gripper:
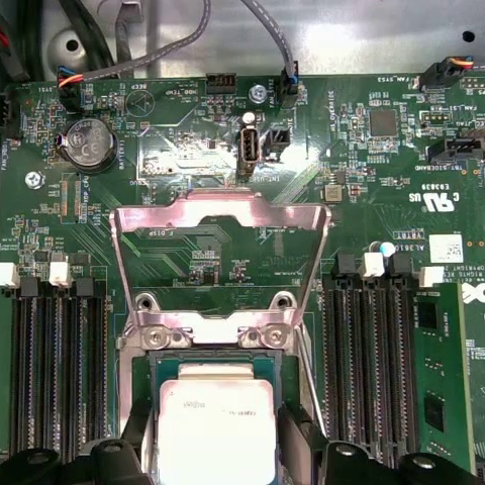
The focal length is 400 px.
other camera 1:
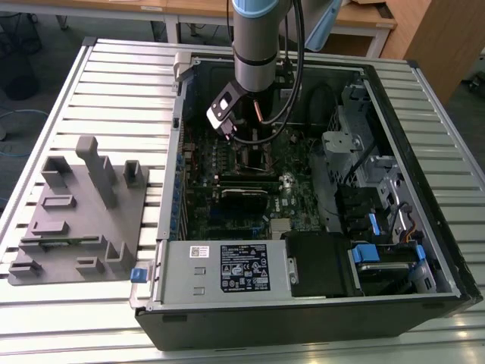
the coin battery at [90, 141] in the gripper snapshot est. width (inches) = 0.8
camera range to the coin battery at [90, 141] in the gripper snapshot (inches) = 6.4
